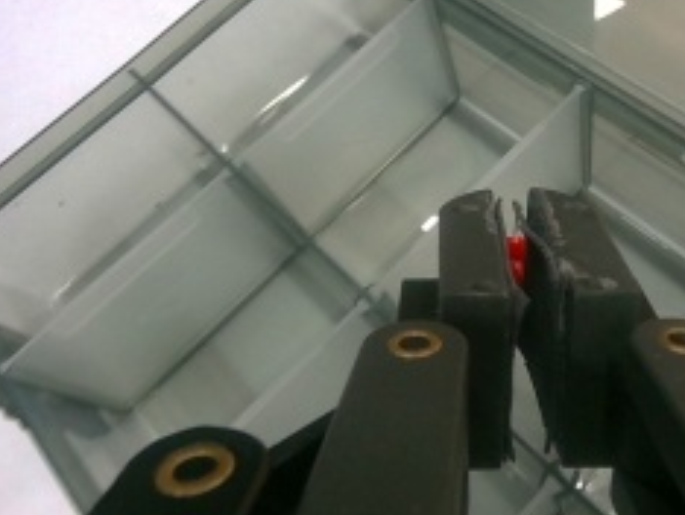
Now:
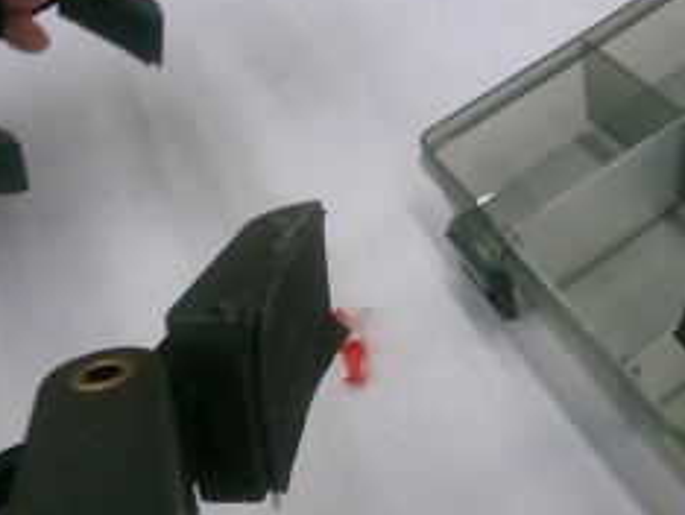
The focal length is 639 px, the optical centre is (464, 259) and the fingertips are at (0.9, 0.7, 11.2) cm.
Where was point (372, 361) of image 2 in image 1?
out of view
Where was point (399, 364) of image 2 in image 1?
out of view
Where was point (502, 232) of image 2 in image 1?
out of view
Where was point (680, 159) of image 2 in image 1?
[260, 210]
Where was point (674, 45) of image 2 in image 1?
[310, 39]
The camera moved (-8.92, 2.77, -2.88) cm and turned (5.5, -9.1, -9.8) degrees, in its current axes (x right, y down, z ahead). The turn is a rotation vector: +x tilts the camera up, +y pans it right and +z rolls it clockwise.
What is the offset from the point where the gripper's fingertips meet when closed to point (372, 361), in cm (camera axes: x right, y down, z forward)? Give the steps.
In image 1: out of view, so can't triangulate
Estimated depth ≈ 20.9 cm
Right of the camera = (x − centre x) × depth / focal length = (372 − 464) × 20.9 / 639 = -3.0 cm
Down from the camera = (y − centre y) × depth / focal length = (361 − 259) × 20.9 / 639 = 3.3 cm
Offset = (right, down, depth) − fingertips = (-3.0, 3.3, 20.9) − (0.9, 0.7, 11.2) = (-3.9, 2.6, 9.7) cm
Between the fingers? no
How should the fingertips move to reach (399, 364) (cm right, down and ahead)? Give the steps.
In image 1: out of view, so can't triangulate
Estimated depth ≈ 20.6 cm
Right of the camera = (x − centre x) × depth / focal length = (399 − 464) × 20.6 / 639 = -2.1 cm
Down from the camera = (y − centre y) × depth / focal length = (364 − 259) × 20.6 / 639 = 3.4 cm
Offset = (right, down, depth) − fingertips = (-2.1, 3.4, 20.6) − (0.9, 0.7, 11.2) = (-3.0, 2.7, 9.4) cm
Between the fingers? no
